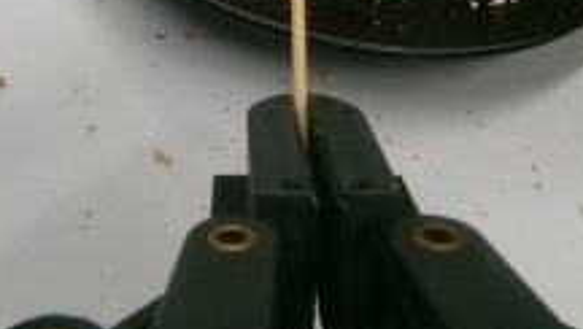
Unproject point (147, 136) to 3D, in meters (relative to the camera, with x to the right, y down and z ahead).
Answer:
(-0.040, -0.008, 0.160)

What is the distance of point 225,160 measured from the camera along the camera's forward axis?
16.0 centimetres

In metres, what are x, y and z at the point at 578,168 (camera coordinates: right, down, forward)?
(0.082, 0.001, 0.177)

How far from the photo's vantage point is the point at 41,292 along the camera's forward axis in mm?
133

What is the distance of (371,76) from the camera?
0.605 ft

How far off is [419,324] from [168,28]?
143 mm

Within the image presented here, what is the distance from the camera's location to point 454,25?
0.575 feet

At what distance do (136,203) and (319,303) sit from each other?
0.08m

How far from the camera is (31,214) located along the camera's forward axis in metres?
0.14

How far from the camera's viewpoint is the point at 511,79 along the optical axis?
193mm

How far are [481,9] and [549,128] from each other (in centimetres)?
4.2

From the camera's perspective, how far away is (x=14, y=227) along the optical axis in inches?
5.49

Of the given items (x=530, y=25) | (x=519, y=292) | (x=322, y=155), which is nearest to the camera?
(x=519, y=292)

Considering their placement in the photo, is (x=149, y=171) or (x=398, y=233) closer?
(x=398, y=233)

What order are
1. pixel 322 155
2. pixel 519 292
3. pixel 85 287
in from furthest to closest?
pixel 85 287 → pixel 322 155 → pixel 519 292

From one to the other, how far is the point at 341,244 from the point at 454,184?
98 millimetres

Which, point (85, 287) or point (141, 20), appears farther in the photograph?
point (141, 20)

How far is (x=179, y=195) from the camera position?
151 mm

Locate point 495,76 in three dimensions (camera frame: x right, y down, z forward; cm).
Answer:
(6.5, -2.9, 19.2)

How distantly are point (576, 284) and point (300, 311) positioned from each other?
103 millimetres

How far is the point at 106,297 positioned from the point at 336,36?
0.09 metres

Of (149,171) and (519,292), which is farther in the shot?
(149,171)

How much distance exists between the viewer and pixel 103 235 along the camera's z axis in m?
0.14
